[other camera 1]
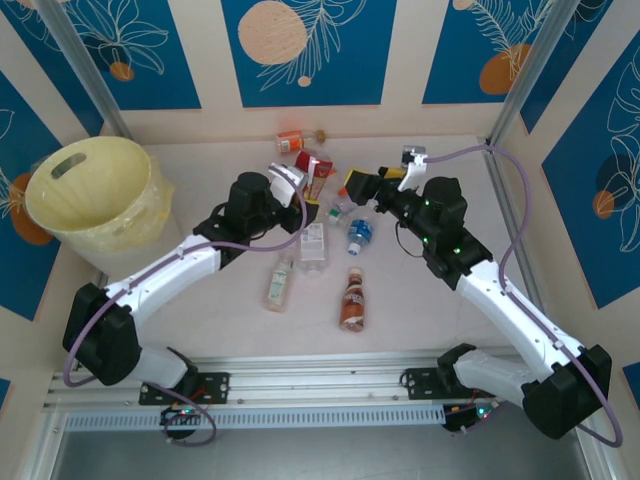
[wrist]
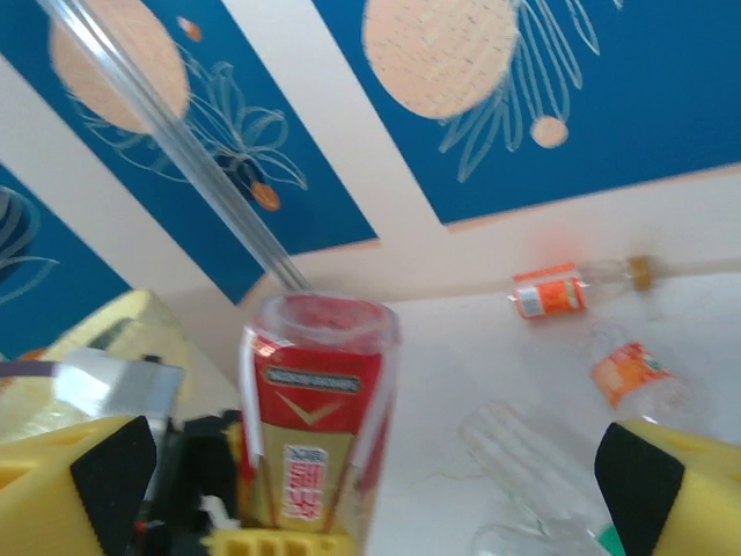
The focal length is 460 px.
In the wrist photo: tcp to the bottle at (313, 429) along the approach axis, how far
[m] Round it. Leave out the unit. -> 0.07
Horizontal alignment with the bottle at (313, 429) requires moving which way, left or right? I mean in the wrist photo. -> left
